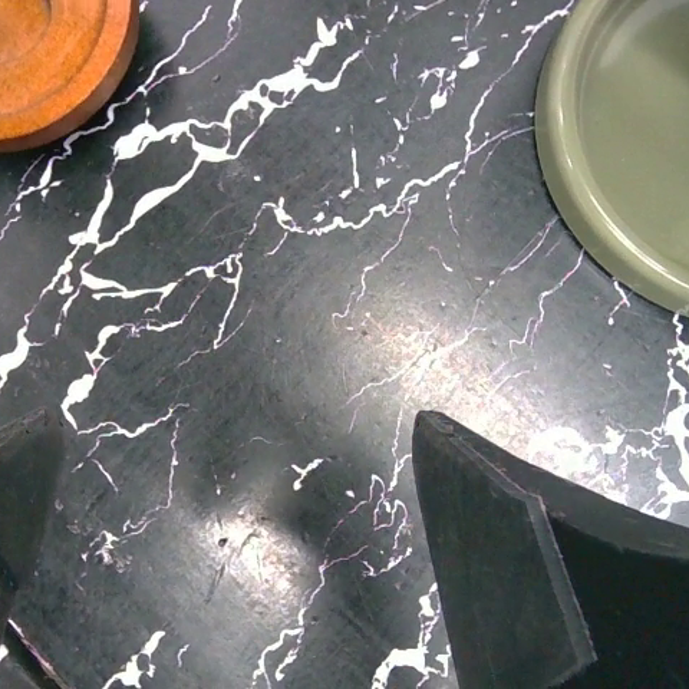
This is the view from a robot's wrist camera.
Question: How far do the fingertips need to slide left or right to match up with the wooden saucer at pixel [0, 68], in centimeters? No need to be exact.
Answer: left by 10 centimeters

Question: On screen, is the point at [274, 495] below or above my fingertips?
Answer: below

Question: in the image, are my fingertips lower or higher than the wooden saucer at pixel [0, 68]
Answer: lower

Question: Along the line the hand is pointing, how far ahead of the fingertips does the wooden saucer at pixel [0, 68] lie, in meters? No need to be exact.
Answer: 0.18 meters

